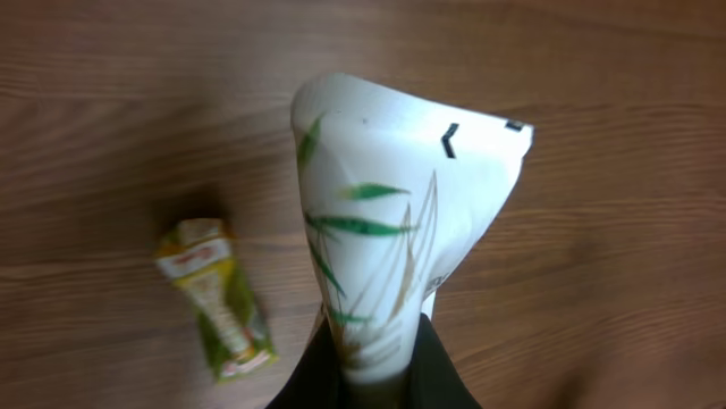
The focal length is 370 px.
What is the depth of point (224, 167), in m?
0.32
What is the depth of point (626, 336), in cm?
52.8
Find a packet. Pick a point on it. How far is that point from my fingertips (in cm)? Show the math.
Where the fingertips would meet: at (360, 335), depth ~ 9.5 cm
Packet: at (197, 263), depth ~ 27.9 cm
Ahead = object depth - fingertip depth = 27.9 - 9.5 = 18.4 cm
Right of the fingertips ~ -12.6 cm
Down from the fingertips ~ 1.0 cm
Straight-line distance = sqrt(ahead**2 + right**2 + down**2) = sqrt(18.4**2 + (-12.6)**2 + 1.0**2) = 22.3 cm
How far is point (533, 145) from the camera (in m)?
0.42
